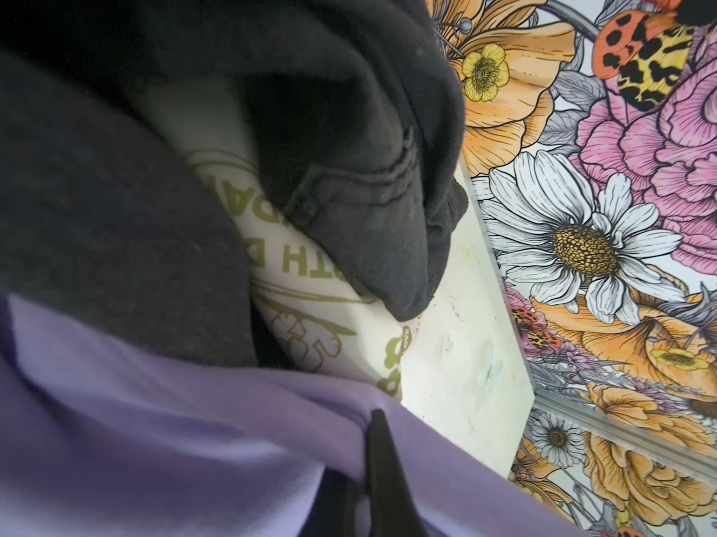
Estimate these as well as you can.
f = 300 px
depth diff pixel [567, 482] - pixel [686, 134]: 45.6 centimeters
closer: pixel [503, 166] or pixel [353, 455]: pixel [353, 455]
measured distance pixel [558, 78] to pixel [686, 134]: 13.3 centimeters
pixel [549, 180] camera distance: 40.7 centimeters
proximity winner pixel [558, 78] vs pixel [688, 362]: pixel [558, 78]
d(pixel [549, 180], pixel [353, 455]): 45.1 centimeters
